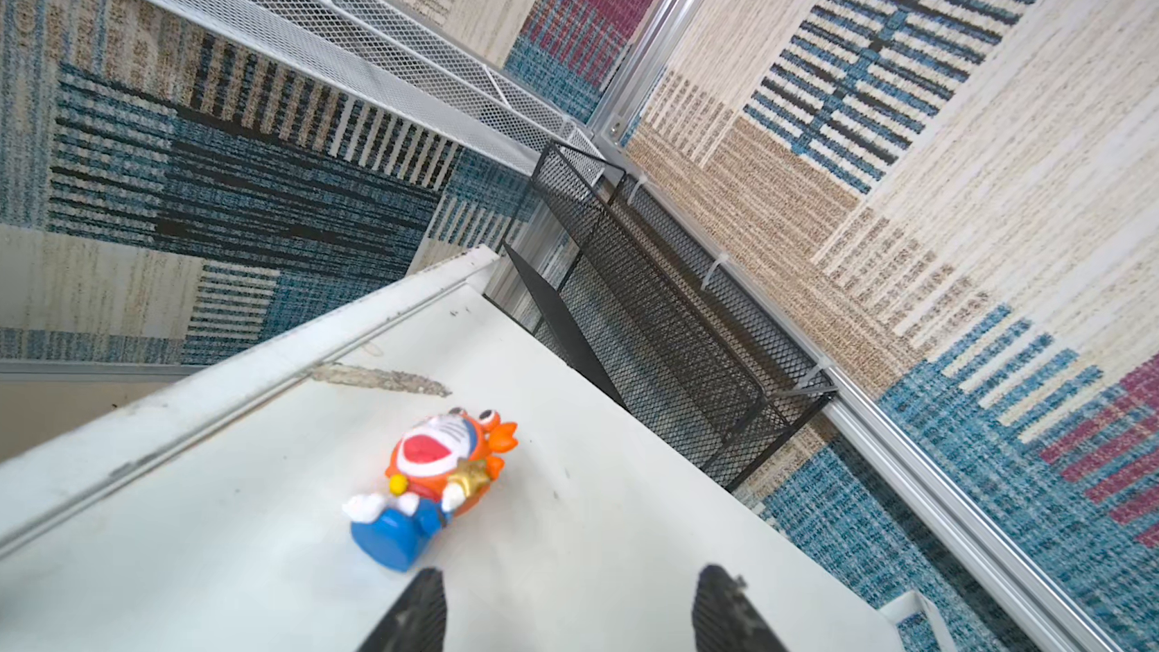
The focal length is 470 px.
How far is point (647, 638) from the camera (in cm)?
15.6
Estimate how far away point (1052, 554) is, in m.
0.321
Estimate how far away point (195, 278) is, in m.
0.493
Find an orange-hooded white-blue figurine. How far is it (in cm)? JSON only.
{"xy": [447, 463], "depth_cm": 12.7}
